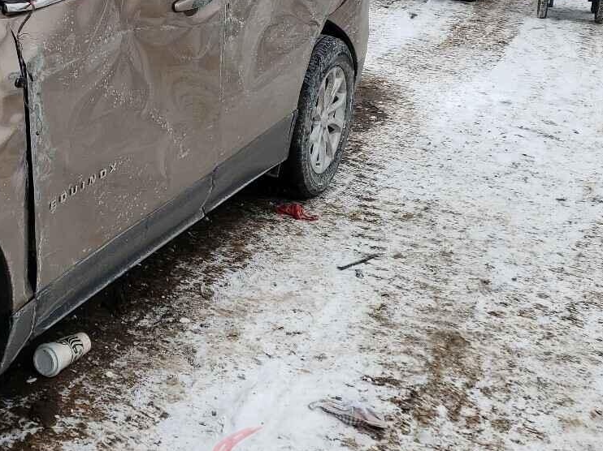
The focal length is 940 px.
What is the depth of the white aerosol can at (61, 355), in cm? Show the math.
Endpoints: (32, 364), (91, 346)
Actual size ≈ 20.6 cm
Size in the image = √((91 − 32)² + (364 − 346)²) = 62 px
Distance = focal length × actual size ÷ size in the image = 940 × 20.6 ÷ 62 = 312.3 cm
